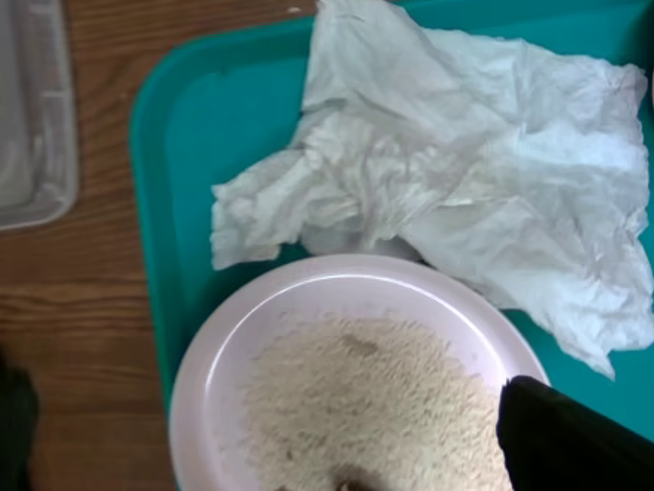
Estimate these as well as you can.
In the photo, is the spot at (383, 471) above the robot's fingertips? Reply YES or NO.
NO.
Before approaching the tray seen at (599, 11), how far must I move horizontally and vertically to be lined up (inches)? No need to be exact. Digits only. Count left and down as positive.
[-6, -2]
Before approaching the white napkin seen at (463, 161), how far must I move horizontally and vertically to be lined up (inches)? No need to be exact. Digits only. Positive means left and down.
[-3, 0]
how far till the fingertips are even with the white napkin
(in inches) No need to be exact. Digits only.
5
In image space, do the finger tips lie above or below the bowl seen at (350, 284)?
Below.
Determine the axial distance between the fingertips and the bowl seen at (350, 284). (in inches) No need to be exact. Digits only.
5
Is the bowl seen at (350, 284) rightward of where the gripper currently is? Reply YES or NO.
YES.
